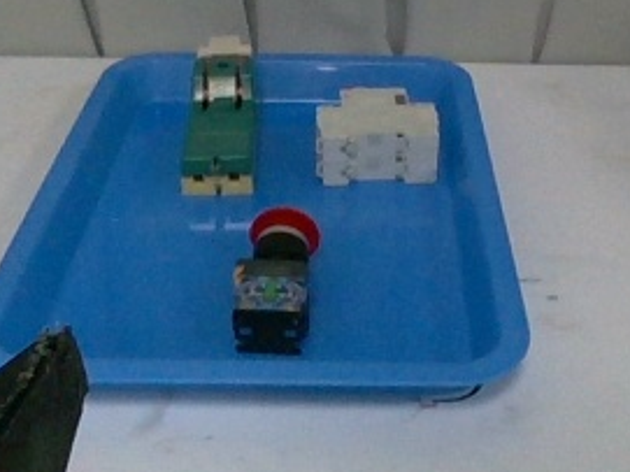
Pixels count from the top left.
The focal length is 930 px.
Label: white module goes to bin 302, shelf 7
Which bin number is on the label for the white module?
Bin 302
Quick one: depth of the spot at pixel (461, 354)? [centimetres]
Estimated at 47.5 centimeters.
What's the depth to the spot at pixel (426, 66)? [centimetres]
About 66.8 centimeters.
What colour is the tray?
The tray is blue.
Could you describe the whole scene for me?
A shallow tray sits on a whitish surface with a pale panelled backdrop behind it. Inside are a green and cream electrical part, a white boxy module and a black part with a red mushroom-shaped top. A dark, pointed gripper finger shows at the lower left.
Say the depth of the point @ (273, 282). [centimetres]
I'd say 47.2 centimeters.
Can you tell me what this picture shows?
A blue tray on a pale surface holds three electrical-looking parts, including a push button with a red top.
What's the camera depth reading for the spot at pixel (198, 349)? [centimetres]
Close to 48.0 centimeters.
